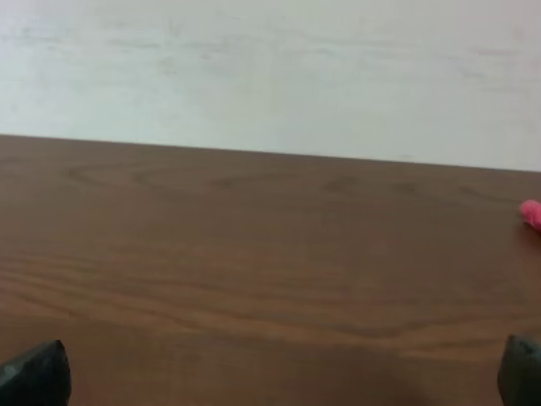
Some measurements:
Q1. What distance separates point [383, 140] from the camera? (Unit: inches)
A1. 22.8 inches

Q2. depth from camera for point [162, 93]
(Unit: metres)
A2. 0.596 metres

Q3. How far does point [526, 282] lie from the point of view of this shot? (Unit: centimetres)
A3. 37.7 centimetres

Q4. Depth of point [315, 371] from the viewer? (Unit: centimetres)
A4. 29.4 centimetres

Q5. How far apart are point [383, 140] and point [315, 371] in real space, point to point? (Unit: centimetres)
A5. 36.7 centimetres

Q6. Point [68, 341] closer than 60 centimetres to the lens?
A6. Yes

